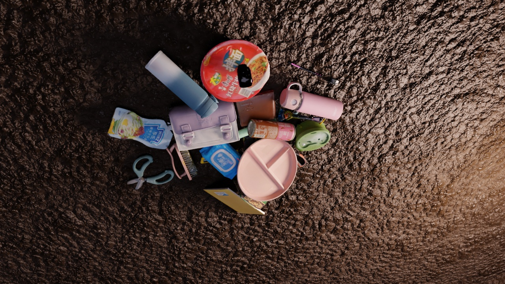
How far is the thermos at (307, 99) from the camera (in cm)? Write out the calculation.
Edges: (281, 92), (342, 110)
Actual size parallel to the image plane ≈ 20.2 cm
Size in pixels = √((342 − 281)² + (110 − 92)²) = 64 px
Focal length ≈ 360 px
Depth = focal length × actual size / size in pixels = 360 × 20.2 / 64 = 113.6 cm
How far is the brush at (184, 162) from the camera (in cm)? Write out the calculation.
Edges: (174, 143), (190, 180)
Actual size parallel to the image plane ≈ 13.5 cm
Size in pixels = √((190 − 174)² + (180 − 143)²) = 40 px
Depth = focal length × actual size / size in pixels = 360 × 13.5 / 40 = 121.5 cm
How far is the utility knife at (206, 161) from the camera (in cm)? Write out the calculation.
Edges: (201, 155), (238, 153)
Actual size parallel to the image plane ≈ 12.7 cm
Size in pixels = √((238 − 201)² + (155 − 153)²) = 37 px
Depth = focal length × actual size / size in pixels = 360 × 12.7 / 37 = 123.6 cm
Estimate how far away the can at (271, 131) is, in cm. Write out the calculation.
Edges: (247, 127), (295, 132)
Actual size parallel to the image plane ≈ 15.5 cm
Size in pixels = √((295 − 247)² + (132 − 127)²) = 48 px
Depth = focal length × actual size / size in pixels = 360 × 15.5 / 48 = 116.2 cm
